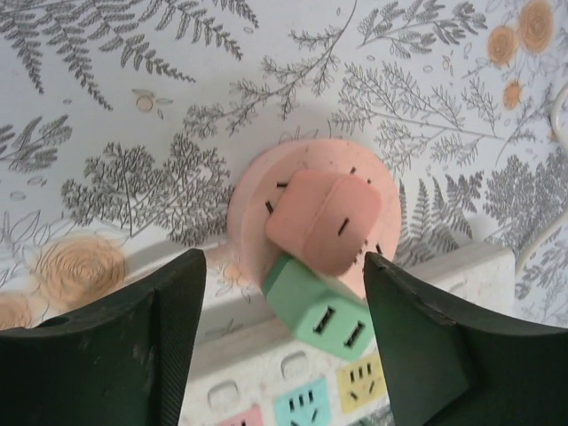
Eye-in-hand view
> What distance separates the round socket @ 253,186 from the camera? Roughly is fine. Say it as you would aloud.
seventeen centimetres
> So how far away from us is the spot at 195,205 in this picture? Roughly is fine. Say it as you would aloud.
nineteen centimetres
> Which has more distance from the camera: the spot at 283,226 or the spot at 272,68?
the spot at 272,68
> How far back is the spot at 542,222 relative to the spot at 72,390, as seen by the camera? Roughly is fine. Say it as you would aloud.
twenty-five centimetres
